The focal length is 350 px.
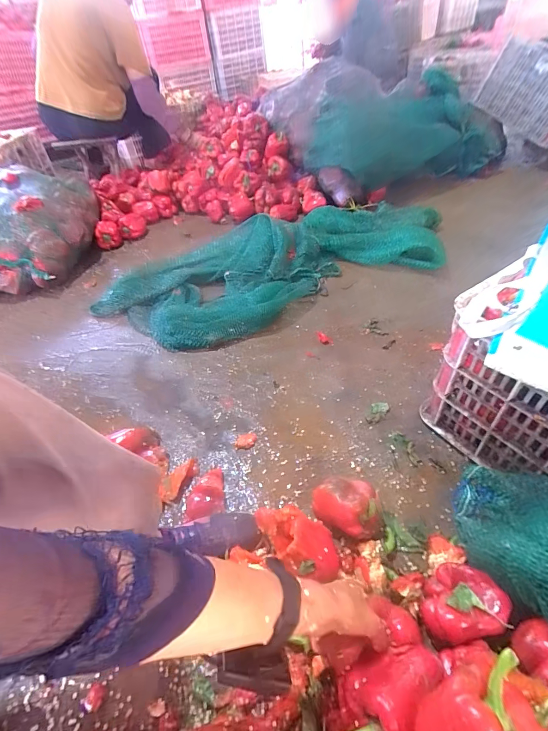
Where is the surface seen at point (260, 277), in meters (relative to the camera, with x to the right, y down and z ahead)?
(-0.039, -0.262, 1.050)

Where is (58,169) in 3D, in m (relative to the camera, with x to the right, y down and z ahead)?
(-1.130, -1.028, 1.851)

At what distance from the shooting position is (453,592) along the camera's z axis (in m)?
0.449

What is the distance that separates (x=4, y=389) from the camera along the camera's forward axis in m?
0.314

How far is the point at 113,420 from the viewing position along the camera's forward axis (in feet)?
2.562

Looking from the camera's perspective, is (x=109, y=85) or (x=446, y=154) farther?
(x=446, y=154)

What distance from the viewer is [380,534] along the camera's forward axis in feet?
1.815

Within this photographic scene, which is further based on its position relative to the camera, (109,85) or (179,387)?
(109,85)

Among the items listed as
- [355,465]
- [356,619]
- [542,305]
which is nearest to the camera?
[356,619]

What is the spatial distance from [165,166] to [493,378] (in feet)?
5.968

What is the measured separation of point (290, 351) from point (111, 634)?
0.713 meters

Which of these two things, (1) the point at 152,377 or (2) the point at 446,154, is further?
(2) the point at 446,154

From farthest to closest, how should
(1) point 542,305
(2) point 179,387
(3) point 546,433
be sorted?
(2) point 179,387, (3) point 546,433, (1) point 542,305

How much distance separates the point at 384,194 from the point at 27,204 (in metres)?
1.304

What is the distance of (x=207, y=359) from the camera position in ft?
2.886

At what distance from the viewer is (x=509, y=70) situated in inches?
61.54

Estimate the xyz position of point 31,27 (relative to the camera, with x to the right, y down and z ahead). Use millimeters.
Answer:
(-1010, -1406, 1470)

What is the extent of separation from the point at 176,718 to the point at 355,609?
11.27 inches

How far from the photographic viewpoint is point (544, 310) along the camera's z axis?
40.5 centimetres

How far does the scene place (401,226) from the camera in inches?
46.36

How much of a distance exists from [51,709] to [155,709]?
137 millimetres

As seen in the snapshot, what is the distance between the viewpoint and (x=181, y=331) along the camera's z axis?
903 mm

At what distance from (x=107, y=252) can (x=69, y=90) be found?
768 mm
